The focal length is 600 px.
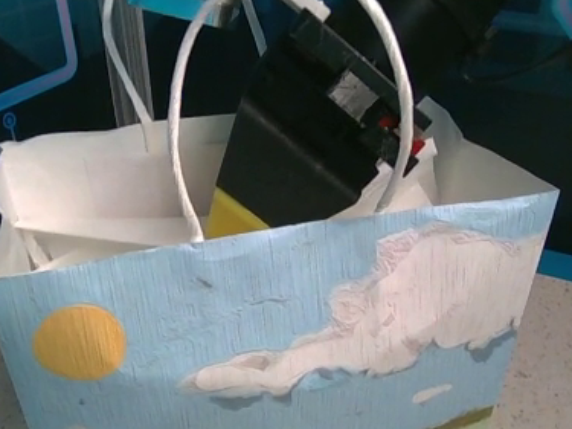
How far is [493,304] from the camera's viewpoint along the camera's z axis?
0.24m

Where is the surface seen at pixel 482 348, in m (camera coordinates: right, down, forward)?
(0.084, 0.057, 0.251)

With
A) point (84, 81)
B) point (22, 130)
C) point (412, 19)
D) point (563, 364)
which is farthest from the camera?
point (84, 81)

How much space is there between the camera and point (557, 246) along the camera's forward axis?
67.6 cm

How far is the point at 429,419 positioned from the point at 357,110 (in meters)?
0.15

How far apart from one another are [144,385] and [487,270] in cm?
13.6

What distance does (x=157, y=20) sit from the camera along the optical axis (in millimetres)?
756

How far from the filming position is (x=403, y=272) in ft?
0.73

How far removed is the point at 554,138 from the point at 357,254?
1.606 ft

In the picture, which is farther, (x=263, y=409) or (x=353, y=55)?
(x=263, y=409)

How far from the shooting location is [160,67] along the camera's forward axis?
0.79m

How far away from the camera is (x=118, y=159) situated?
28.4cm

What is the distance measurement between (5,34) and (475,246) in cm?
58.0

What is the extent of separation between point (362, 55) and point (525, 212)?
0.274ft

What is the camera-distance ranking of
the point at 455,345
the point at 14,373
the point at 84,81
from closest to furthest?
1. the point at 14,373
2. the point at 455,345
3. the point at 84,81

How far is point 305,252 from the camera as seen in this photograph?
0.21 metres

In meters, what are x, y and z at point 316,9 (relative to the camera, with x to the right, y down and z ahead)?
(0.012, -0.078, 0.234)

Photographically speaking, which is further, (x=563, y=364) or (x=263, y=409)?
(x=563, y=364)

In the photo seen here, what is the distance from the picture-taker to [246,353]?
216 mm

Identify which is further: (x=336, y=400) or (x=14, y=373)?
(x=336, y=400)

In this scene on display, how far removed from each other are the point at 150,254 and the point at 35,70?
0.56 m

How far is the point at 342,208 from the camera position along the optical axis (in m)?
0.23

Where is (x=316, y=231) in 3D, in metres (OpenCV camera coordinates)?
(0.011, 0.006, 0.211)
